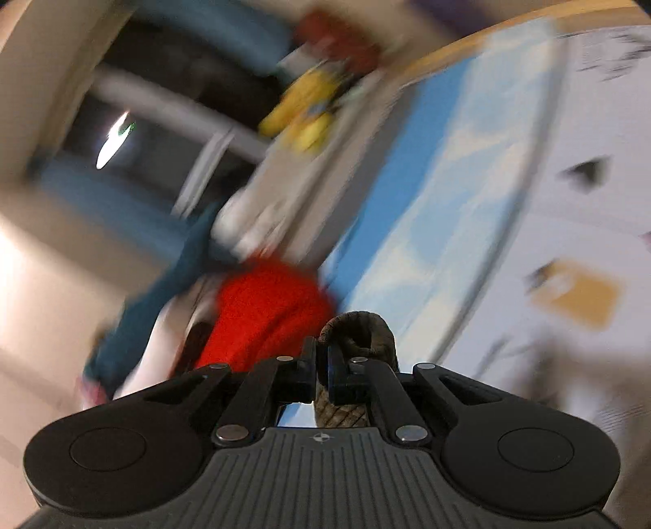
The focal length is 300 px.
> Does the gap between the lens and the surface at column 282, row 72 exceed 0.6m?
yes
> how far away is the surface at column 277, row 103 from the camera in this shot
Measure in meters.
1.71
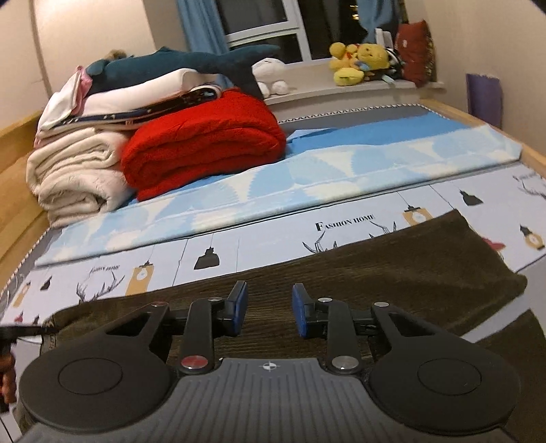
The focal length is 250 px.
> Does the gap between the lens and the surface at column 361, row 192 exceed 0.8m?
no
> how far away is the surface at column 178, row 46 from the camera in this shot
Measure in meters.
1.25
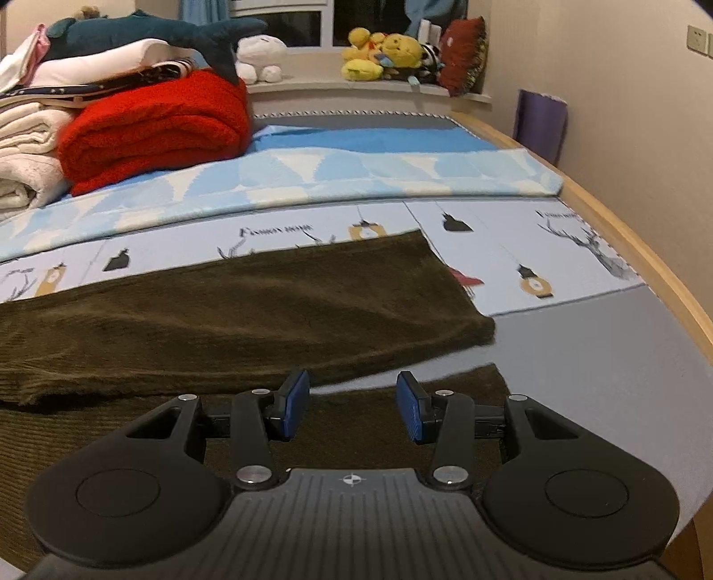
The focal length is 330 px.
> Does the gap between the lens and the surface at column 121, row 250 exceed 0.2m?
yes
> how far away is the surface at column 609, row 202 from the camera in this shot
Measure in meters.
0.90
